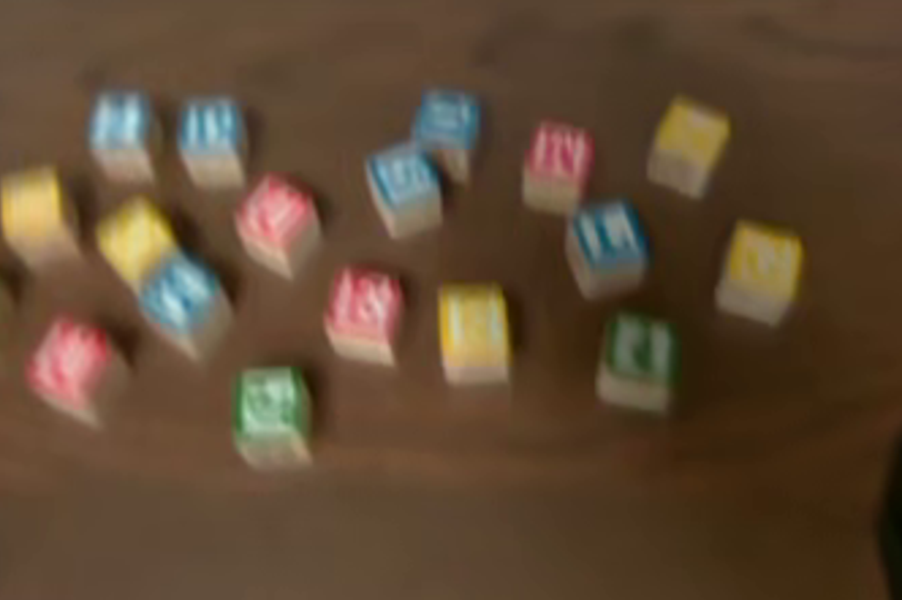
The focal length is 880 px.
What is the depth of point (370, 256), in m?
0.46
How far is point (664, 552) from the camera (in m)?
0.37
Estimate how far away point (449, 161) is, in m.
0.47
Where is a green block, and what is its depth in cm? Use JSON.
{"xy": [270, 411], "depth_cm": 38.9}
